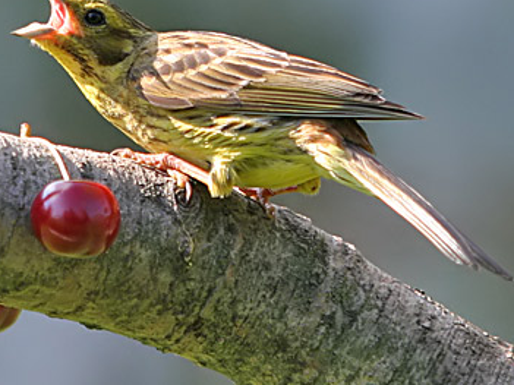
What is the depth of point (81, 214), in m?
5.27
